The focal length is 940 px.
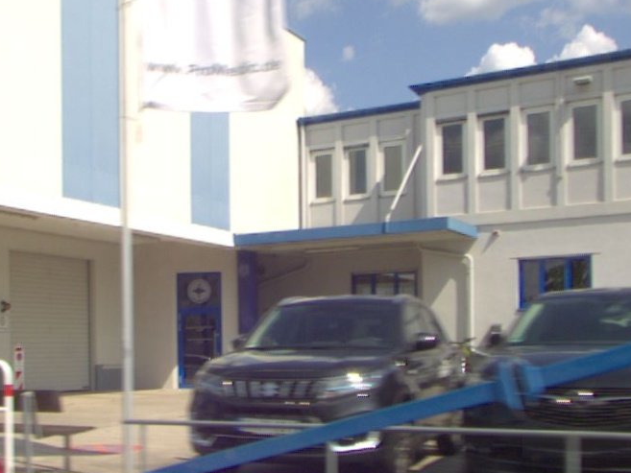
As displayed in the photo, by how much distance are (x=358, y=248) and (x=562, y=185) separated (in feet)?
16.9

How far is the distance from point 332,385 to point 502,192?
18.4 m

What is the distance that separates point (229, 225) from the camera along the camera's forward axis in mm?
24891

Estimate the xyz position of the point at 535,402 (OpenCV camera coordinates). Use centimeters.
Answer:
(132, 98, 595)

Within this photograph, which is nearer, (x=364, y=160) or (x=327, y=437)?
(x=327, y=437)

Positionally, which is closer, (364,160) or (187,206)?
(187,206)

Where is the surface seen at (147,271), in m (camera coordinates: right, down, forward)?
(-4.85, 0.96, 26.87)

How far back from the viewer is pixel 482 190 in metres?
25.3

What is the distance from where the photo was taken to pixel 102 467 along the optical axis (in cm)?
882

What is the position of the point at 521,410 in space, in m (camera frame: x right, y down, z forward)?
(1.26, 1.05, 6.06)

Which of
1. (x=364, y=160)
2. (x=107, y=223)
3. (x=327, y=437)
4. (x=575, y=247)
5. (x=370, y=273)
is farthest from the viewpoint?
(x=364, y=160)

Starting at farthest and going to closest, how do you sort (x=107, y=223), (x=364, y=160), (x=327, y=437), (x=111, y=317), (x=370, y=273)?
(x=364, y=160)
(x=370, y=273)
(x=111, y=317)
(x=107, y=223)
(x=327, y=437)

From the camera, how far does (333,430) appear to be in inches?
253

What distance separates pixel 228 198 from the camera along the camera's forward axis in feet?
82.1

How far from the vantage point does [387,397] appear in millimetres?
7343

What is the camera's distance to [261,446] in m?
6.60

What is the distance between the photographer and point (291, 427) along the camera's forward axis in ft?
23.2

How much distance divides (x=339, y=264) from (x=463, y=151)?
5.05 metres

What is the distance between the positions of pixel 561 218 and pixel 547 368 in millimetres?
19076

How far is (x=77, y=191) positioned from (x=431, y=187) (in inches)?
408

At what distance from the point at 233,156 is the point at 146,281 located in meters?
4.40

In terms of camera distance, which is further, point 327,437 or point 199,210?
point 199,210

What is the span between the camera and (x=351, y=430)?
639 cm
